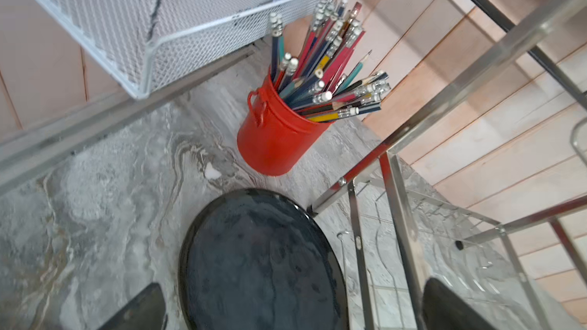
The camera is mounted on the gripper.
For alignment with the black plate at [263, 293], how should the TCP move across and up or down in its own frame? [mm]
left 28 millimeters, down 159 millimeters
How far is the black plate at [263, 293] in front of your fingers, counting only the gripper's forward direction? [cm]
11.6 centimeters
